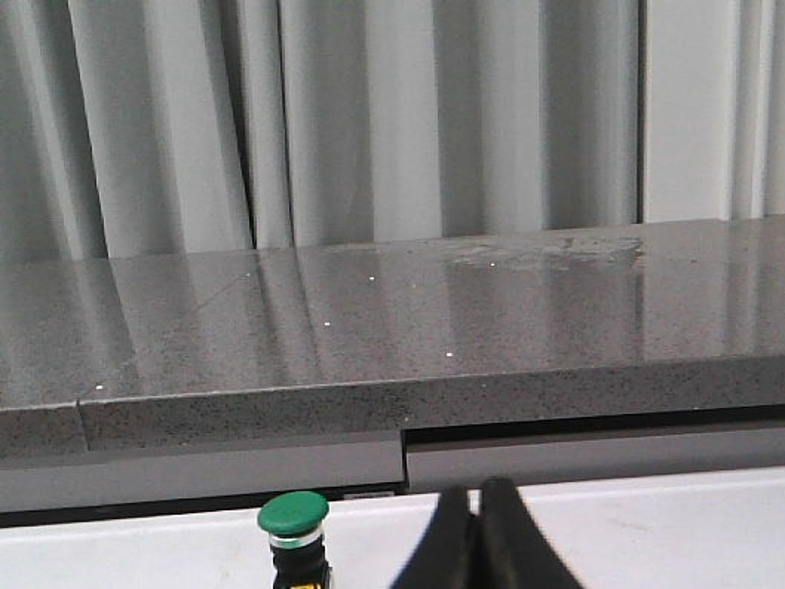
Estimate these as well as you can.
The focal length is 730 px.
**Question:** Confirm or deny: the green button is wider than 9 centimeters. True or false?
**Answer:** False.

